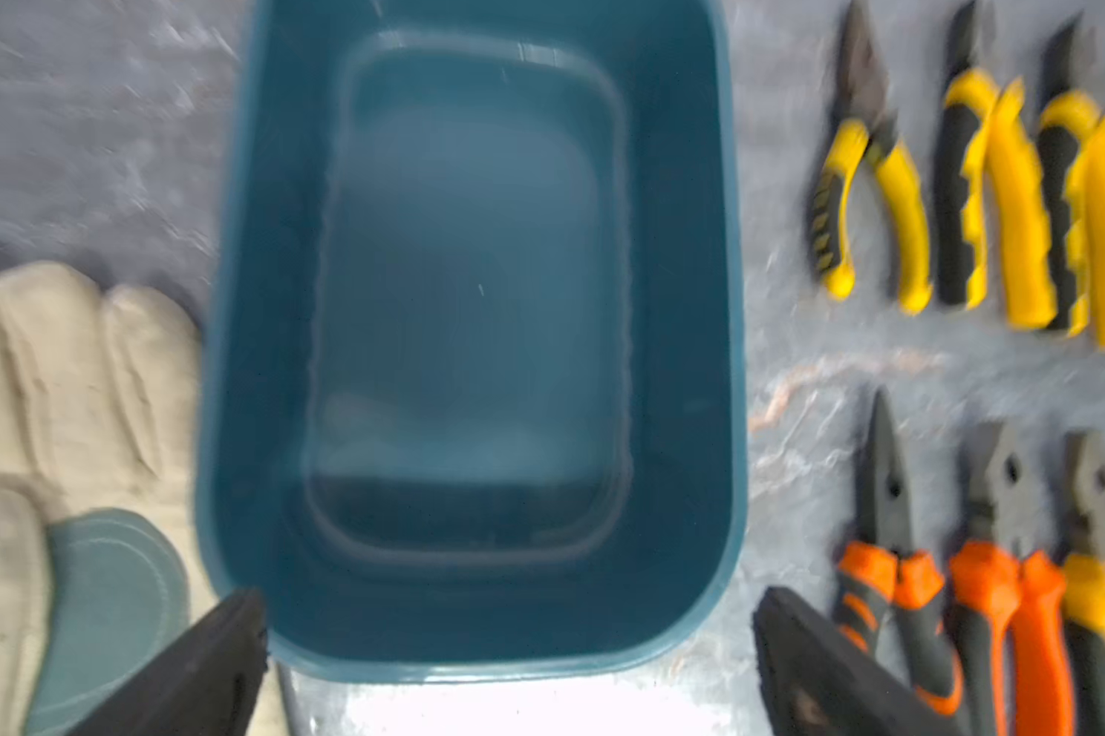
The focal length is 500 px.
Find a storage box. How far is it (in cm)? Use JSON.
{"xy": [275, 283], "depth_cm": 17.6}
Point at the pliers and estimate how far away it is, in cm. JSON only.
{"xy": [1014, 205], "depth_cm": 26.2}
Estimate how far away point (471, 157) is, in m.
0.23
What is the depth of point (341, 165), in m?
0.22
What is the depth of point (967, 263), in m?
0.25
